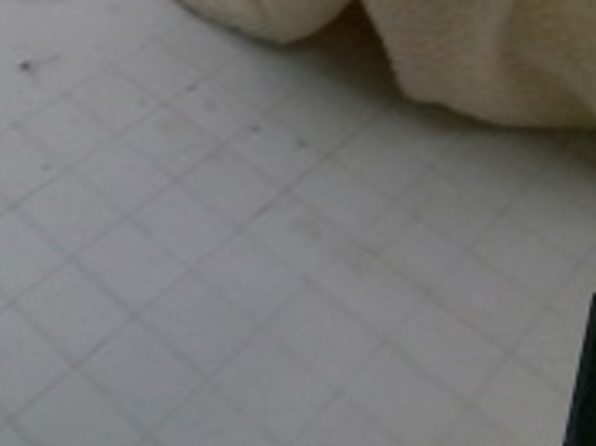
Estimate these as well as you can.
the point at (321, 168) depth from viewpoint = 21.7 cm
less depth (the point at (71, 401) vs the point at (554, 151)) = the point at (71, 401)
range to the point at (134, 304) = 17.3 cm
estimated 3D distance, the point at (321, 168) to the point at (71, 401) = 10.1 cm
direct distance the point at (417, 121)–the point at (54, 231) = 11.8 cm
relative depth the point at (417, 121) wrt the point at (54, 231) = 5.6 cm
